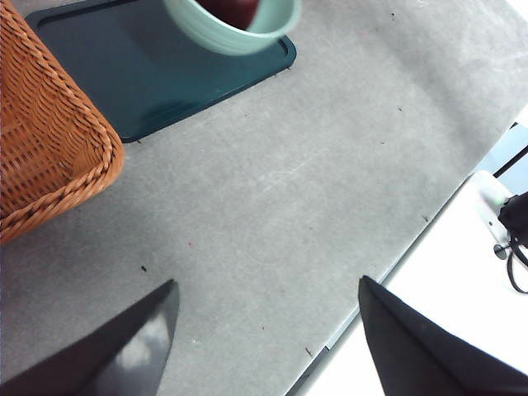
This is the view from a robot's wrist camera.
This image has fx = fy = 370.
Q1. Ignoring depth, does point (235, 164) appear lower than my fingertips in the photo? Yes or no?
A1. No

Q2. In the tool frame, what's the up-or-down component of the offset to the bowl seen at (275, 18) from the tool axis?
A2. Up 10.8 centimeters

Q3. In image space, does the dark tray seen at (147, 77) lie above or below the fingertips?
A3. Above

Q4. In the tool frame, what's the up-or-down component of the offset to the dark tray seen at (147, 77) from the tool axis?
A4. Up 5.2 centimeters

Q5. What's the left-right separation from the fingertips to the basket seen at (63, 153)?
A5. Left 16.8 centimeters

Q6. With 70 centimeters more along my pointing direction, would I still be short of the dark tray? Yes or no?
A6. No

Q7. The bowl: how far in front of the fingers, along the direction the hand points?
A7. 30.9 centimeters

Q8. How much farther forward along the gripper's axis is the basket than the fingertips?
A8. 19.3 centimeters

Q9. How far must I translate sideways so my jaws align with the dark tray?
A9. Left 12.6 centimeters

